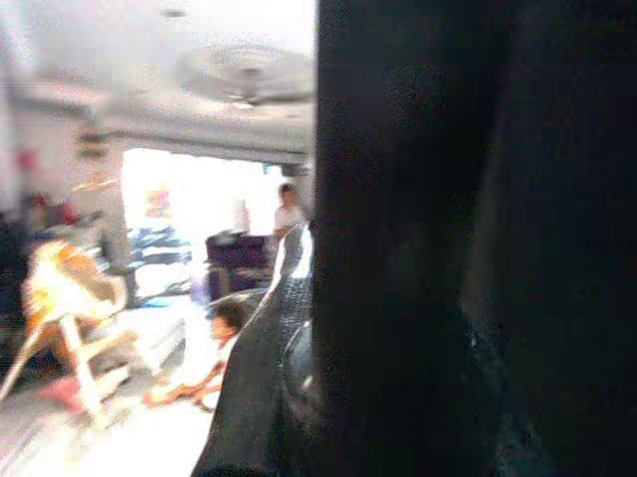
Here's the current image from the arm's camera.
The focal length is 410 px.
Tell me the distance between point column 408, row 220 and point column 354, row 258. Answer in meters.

0.010

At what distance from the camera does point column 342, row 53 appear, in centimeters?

5.5

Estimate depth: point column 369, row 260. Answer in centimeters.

6.0

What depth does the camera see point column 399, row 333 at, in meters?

0.061

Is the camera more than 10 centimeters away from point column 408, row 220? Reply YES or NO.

NO

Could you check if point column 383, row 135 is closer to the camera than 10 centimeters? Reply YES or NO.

YES

